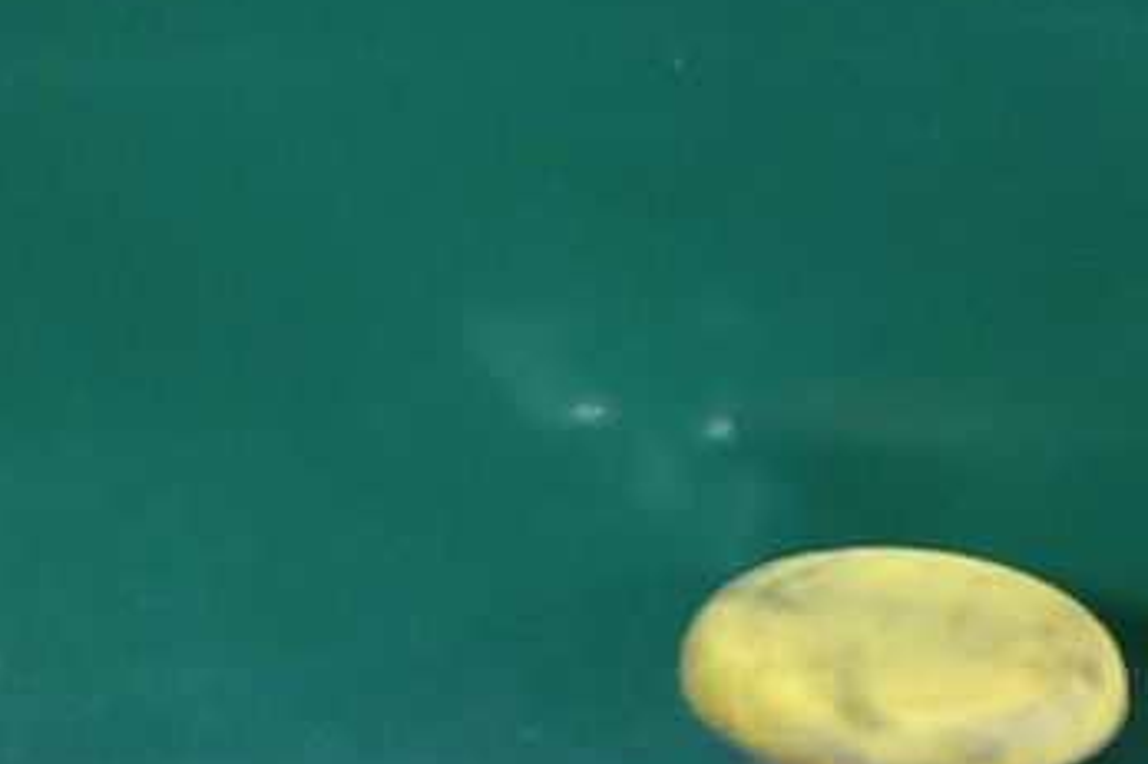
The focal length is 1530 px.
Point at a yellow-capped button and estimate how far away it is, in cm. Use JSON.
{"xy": [931, 679], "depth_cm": 13.4}
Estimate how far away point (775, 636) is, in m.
0.140
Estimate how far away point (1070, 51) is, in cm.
15.1
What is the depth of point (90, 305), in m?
0.157
